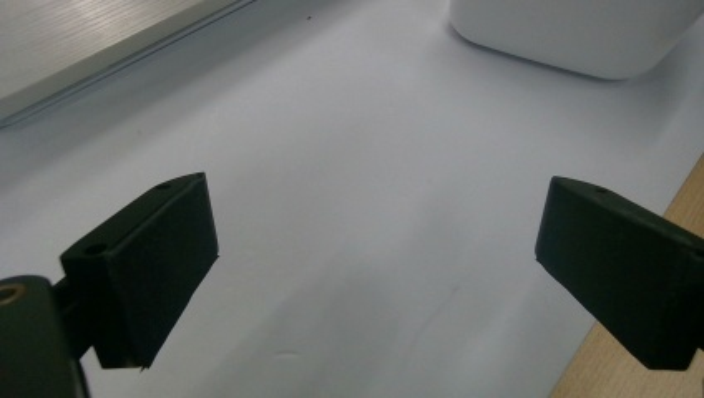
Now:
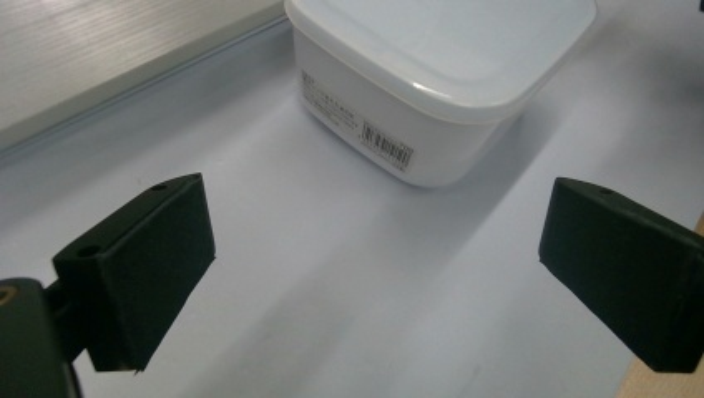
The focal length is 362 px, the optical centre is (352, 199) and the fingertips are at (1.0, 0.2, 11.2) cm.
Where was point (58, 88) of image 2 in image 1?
[68, 55]
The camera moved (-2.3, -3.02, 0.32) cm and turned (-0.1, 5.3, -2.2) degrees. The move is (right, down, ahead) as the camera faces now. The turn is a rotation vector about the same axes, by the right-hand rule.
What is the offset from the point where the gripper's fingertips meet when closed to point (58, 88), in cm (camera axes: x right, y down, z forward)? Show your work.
Match in image 1: (68, 55)
Lens distortion: small
With the camera's turn undone = (68, 55) rotated by (0.1, -5.3, 2.2) degrees = (16, 30)
Disparity in y = 30 - 88 = -58 px
Pixels from centre = 30 - 199 = -169 px
Depth = (focal length · move down - pixels from centre · move ahead) / disparity = (362 · (-3.02) - (-169) · 0.32) / (-58) = (-1093.24 - (-54.08)) / (-58) = -1039.16 / (-58) = 17.9 cm
Right of the camera ≈ -14.7 cm
Down from the camera ≈ -5.5 cm
Offset = (right, down, depth) - fingertips = (-14.7, -5.5, 17.9) - (1.0, 0.2, 11.2) = (-15.7, -5.7, 6.7) cm
Would closing now pinch that exact spot? no
